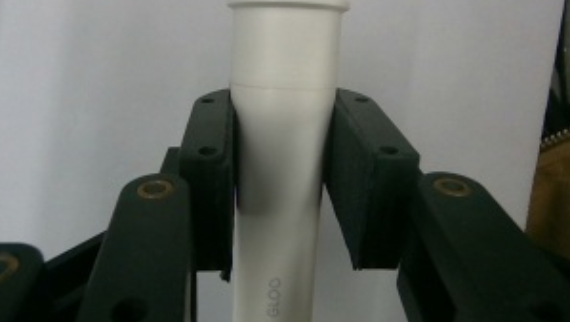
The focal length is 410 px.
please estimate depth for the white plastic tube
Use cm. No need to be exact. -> 10 cm.
